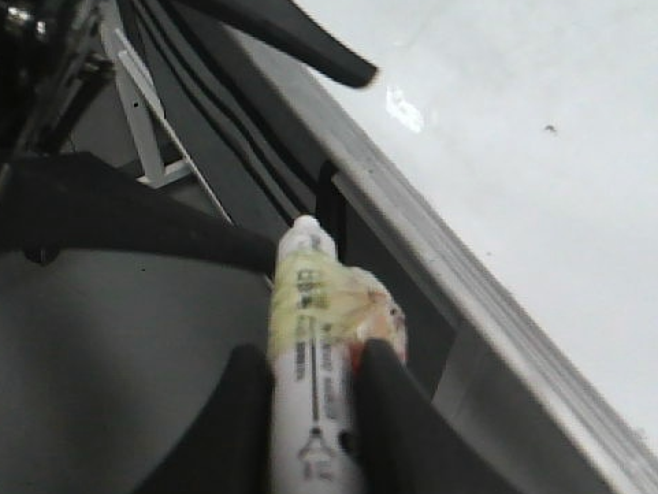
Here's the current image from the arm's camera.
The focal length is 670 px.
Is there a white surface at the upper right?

Yes, a white surface fills the upper right.

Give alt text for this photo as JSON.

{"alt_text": "Wrist-camera view of a white marker between dark gripper fingers, beside the metal edge of a white surface"}

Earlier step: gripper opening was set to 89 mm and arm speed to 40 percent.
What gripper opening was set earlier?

89 mm

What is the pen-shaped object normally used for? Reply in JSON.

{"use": "writing or drawing"}

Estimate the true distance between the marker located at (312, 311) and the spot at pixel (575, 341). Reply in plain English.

Measured point to point, the marker located at (312, 311) and the spot at pixel (575, 341) are 16.1 centimetres apart.

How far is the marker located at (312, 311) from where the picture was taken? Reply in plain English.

As far as I can tell, the marker located at (312, 311) is 11.9 centimetres from the camera.

